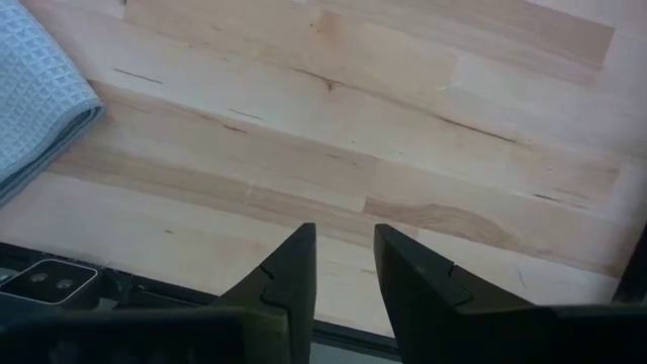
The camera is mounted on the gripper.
- the grey cloth located at (51, 102) along-axis offset from fingertips: 12 centimetres
- lateral and vertical end effector move to the grey cloth located at (51, 102): 19 centimetres to the left, then 3 centimetres up
